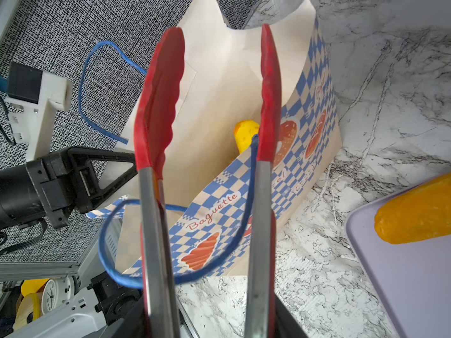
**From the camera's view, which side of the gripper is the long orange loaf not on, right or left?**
Left

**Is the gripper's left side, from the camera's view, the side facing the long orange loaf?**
No

